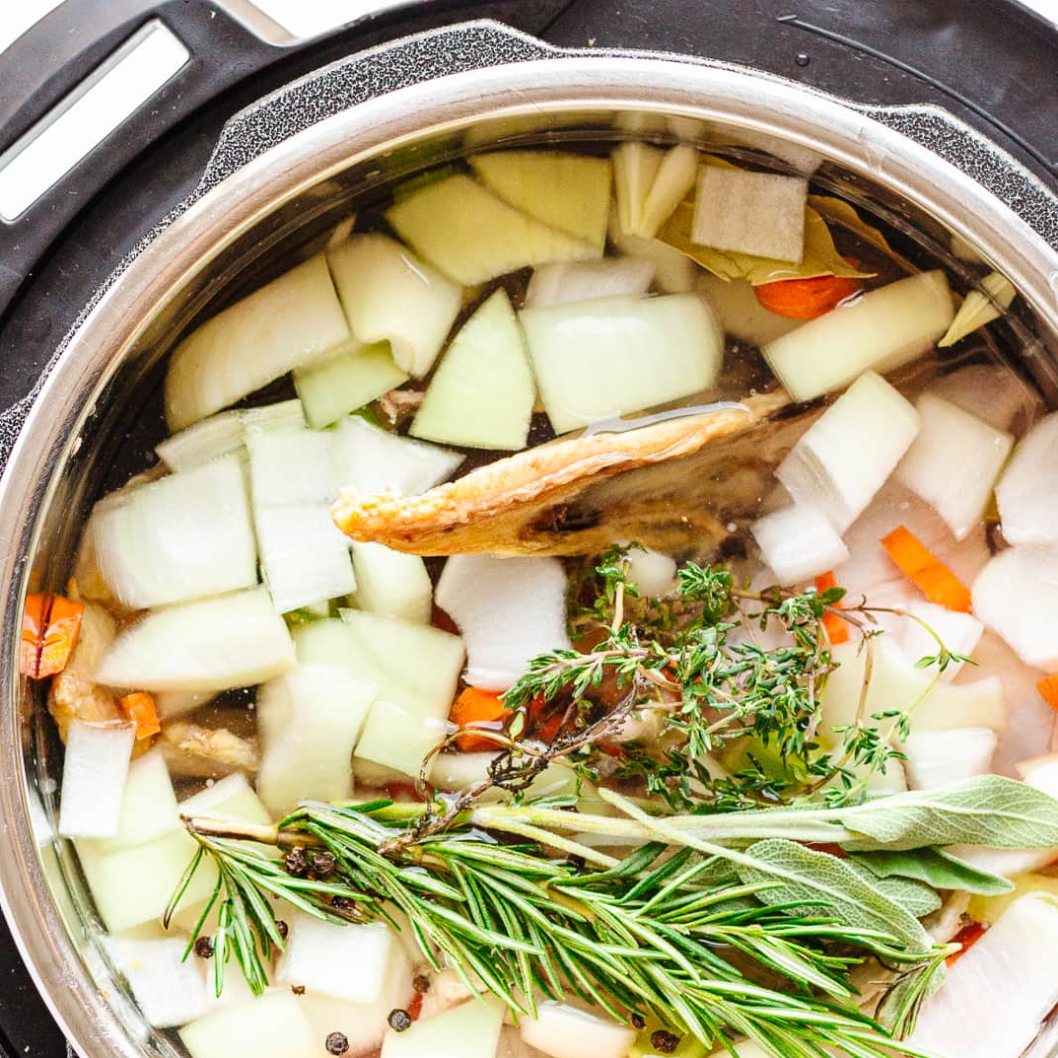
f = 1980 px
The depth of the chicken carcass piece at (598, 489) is 404 mm.
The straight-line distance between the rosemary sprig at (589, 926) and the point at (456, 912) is 27 mm.
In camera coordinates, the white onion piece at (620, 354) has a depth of 404 mm.
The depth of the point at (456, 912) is 399 mm.
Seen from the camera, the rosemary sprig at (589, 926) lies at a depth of 401 mm.
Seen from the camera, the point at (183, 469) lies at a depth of 411 mm.
